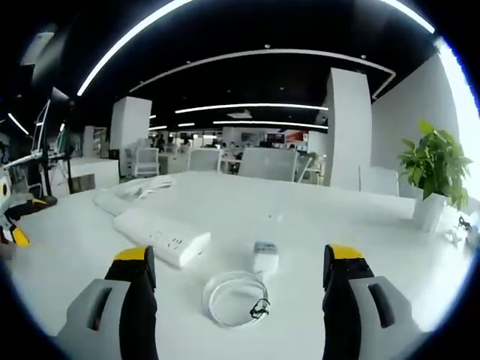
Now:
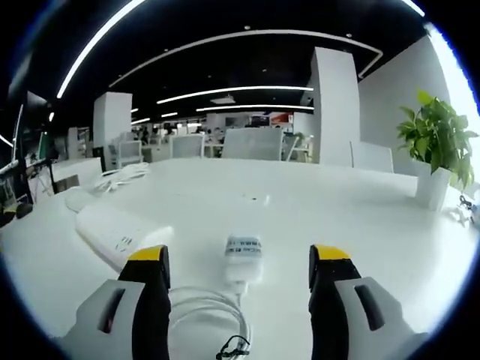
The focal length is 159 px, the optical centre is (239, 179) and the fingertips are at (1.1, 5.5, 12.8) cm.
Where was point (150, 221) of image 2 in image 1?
[188, 226]
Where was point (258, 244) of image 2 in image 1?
[275, 247]
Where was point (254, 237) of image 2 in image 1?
[273, 243]
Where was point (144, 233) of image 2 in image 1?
[191, 236]
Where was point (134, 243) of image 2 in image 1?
[184, 243]
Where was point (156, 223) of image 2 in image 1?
[195, 228]
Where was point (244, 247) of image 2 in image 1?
[267, 247]
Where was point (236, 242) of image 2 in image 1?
[261, 244]
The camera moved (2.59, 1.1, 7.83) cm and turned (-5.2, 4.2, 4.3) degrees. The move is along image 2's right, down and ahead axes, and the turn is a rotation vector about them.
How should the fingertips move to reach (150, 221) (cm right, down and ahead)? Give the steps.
In image 1: (188, 226)
Lens distortion: too large to triangulate
Depth ≈ 18.5 cm
Right of the camera ≈ -12.1 cm
Down from the camera ≈ 5.7 cm
Offset = (right, down, depth) - fingertips = (-12.1, 5.7, 18.5) - (1.1, 5.5, 12.8) = (-13.2, 0.2, 5.7) cm
If I closed now, would that point be between the fingertips? no
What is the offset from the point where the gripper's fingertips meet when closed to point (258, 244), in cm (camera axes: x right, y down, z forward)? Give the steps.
In image 1: (275, 247)
Lens distortion: too large to triangulate
Depth ≈ 14.1 cm
Right of the camera ≈ 1.8 cm
Down from the camera ≈ 6.2 cm
Offset = (right, down, depth) - fingertips = (1.8, 6.2, 14.1) - (1.1, 5.5, 12.8) = (0.7, 0.7, 1.3) cm
If I closed now, would that point be between the fingertips? maybe
